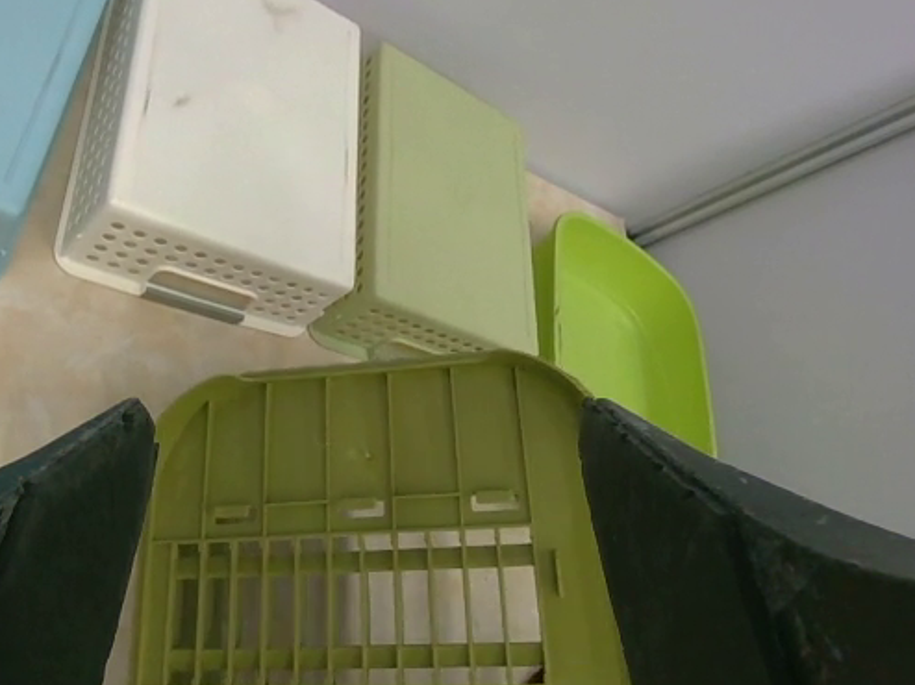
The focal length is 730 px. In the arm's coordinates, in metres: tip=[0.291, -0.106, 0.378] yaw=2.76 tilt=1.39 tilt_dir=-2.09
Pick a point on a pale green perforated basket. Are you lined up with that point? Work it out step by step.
Pale green perforated basket: pixel (286, 519)
Where the gripper would land if it went straight down: (27, 572)
Gap right in the picture ≈ 0.119 m
Gap up in the picture ≈ 0.035 m
Picture right, in the arm's axes = (cos(yaw), sin(yaw)) = (cos(2.76), sin(2.76)) = (-0.928, 0.372)
Picture up, in the arm's axes = (-sin(yaw), cos(yaw)) = (-0.372, -0.928)
Move = gap right * picture right + gap up * picture up = 0.119 * (-0.928, 0.372) + 0.035 * (-0.372, -0.928) = (-0.123, 0.012) m
Goal = tip + move = (0.291, -0.106) + (-0.123, 0.012) = (0.168, -0.094) m
Length of the move = sqrt((-0.123)^2 + 0.012^2) = 0.124 m
Lined up (within 0.02 m)? 0.124 >= 0.02, so no
